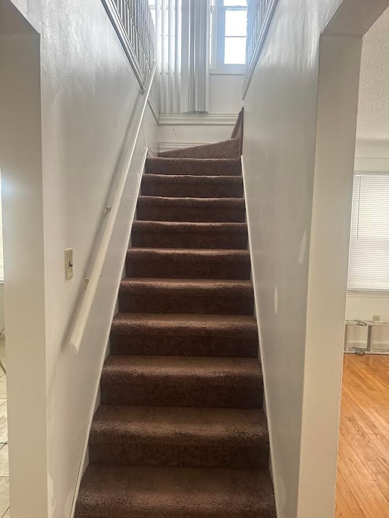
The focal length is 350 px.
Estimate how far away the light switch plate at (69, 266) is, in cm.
131.0
